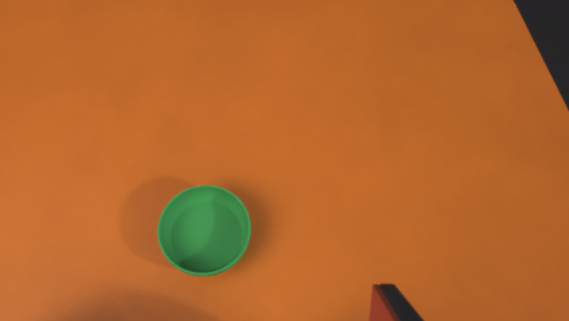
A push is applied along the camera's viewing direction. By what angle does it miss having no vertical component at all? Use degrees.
65 degrees.
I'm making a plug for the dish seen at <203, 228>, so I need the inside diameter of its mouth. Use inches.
2 inches.
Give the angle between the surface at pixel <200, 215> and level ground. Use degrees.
0 degrees.
